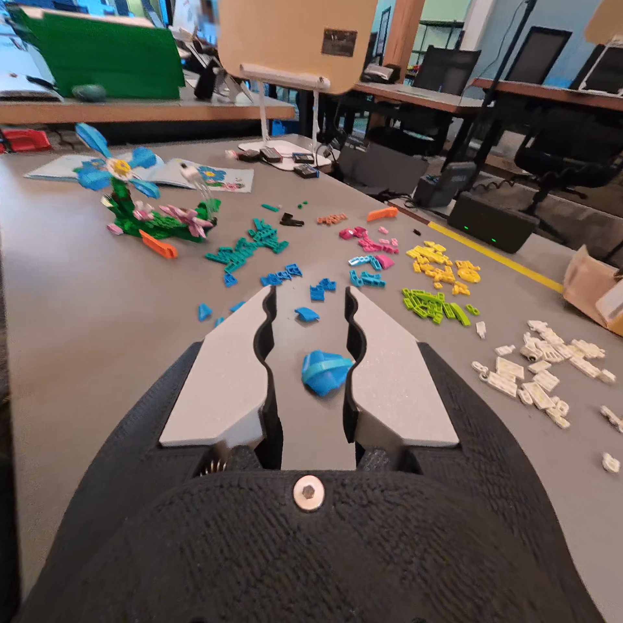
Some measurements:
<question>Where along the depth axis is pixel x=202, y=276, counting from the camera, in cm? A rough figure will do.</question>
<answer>32 cm.</answer>
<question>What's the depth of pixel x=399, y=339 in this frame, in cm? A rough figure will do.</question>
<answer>9 cm.</answer>
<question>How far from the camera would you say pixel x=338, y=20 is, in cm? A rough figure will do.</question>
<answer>52 cm.</answer>
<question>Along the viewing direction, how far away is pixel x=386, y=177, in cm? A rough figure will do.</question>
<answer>63 cm.</answer>
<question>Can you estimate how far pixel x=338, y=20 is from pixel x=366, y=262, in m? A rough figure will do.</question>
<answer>0.53 m.</answer>
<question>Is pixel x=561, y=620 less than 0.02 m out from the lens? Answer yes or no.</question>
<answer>No.</answer>
